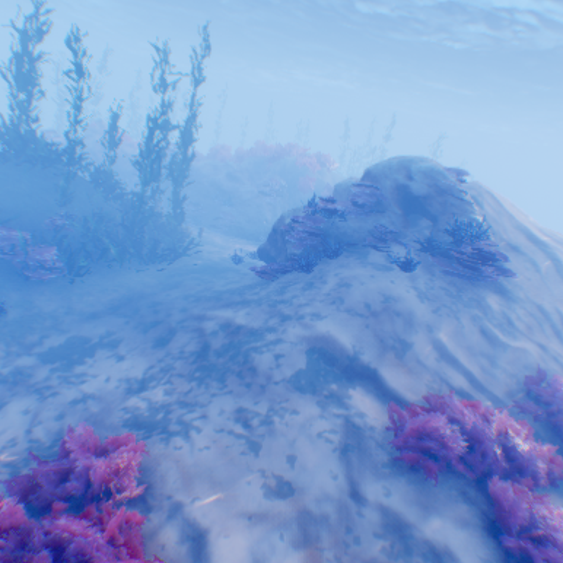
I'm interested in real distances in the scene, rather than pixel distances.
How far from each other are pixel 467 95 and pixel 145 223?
39.5 m

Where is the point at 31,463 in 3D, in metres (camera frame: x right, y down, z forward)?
(-3.61, 2.62, 6.96)

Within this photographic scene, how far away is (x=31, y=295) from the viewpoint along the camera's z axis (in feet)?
38.8

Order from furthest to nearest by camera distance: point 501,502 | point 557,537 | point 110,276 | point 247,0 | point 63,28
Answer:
point 63,28 > point 247,0 > point 110,276 > point 501,502 > point 557,537

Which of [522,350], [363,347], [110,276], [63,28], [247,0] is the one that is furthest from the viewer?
[63,28]

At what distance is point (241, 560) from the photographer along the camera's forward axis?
5.31 meters

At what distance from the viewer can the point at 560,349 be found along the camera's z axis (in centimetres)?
948

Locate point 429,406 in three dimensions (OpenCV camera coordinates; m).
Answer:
(2.35, 1.96, 7.39)

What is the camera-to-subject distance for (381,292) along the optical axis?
31.4ft

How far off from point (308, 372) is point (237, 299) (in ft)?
10.6

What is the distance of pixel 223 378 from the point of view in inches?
322

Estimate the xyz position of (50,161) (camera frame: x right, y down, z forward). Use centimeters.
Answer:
(-729, -382, 1480)

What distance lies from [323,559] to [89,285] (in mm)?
9551

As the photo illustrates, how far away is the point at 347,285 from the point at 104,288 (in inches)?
259

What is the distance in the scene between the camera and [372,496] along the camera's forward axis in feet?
19.8

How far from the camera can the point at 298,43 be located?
37.4 meters

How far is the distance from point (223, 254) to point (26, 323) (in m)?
7.38

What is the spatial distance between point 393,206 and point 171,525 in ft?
29.0

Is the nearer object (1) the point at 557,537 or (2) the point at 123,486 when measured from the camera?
(1) the point at 557,537

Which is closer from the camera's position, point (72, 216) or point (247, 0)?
point (72, 216)

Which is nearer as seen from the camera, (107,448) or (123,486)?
(123,486)

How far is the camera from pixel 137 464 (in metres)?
6.68

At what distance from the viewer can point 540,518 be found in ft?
18.5
